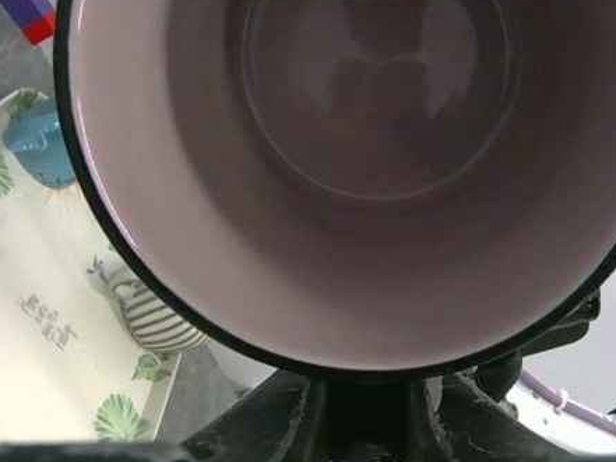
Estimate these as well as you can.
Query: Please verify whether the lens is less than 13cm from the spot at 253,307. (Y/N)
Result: Y
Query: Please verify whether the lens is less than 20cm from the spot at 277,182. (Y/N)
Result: Y
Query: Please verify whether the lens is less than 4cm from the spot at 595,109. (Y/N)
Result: N
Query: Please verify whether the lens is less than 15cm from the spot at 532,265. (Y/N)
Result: Y
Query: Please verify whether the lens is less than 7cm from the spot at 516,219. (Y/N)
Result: N
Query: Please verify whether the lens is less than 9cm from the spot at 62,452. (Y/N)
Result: Y
